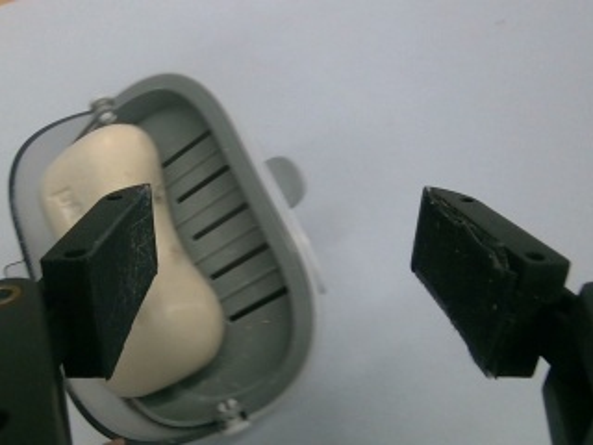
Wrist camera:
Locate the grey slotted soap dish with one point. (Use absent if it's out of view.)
256,243
